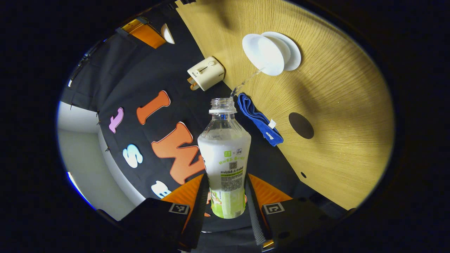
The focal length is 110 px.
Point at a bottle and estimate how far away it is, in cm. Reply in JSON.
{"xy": [224, 140], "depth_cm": 10.0}
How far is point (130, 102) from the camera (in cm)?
66.8
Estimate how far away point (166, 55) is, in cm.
49.7
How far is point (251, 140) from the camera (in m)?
0.622
